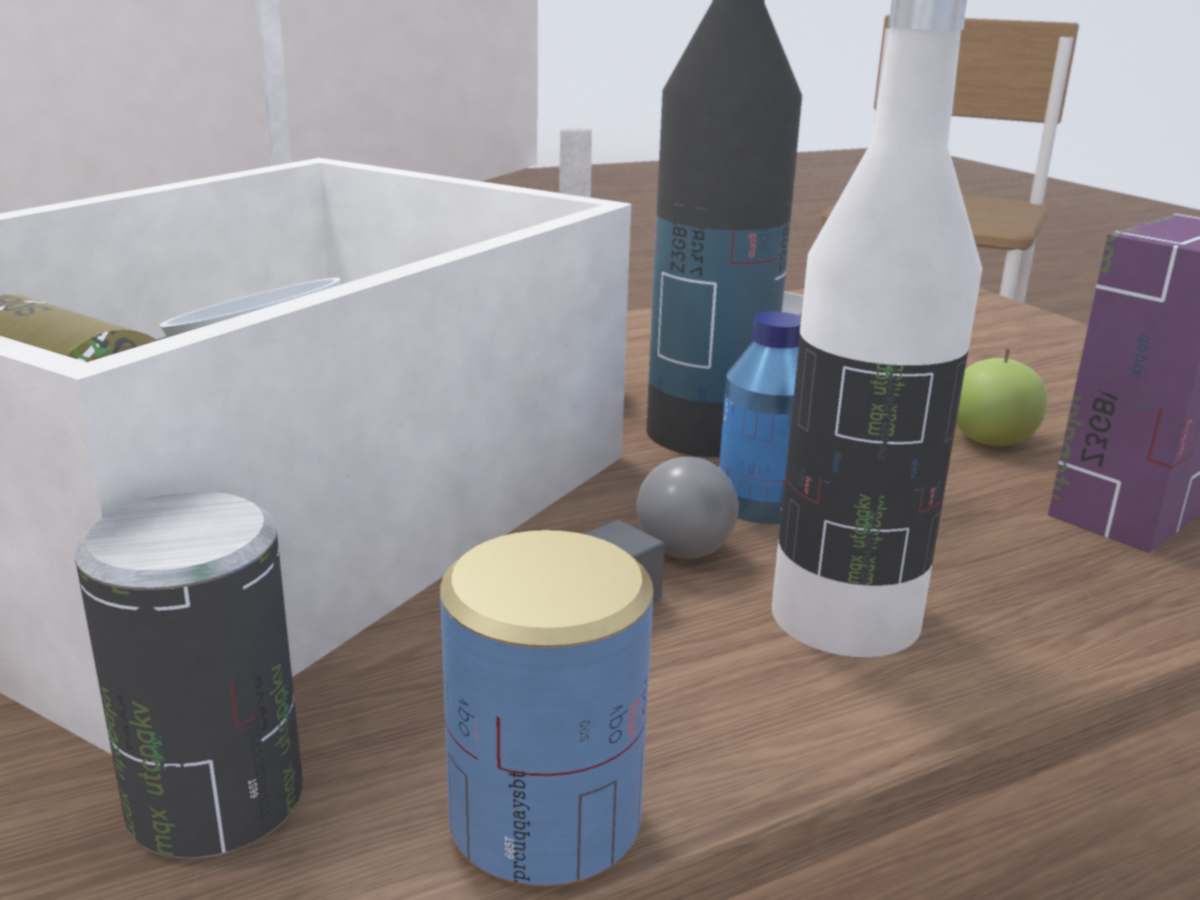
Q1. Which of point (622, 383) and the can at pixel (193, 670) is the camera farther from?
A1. point (622, 383)

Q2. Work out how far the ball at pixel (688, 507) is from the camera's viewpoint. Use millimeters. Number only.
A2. 588

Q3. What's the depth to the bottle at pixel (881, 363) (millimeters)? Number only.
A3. 478

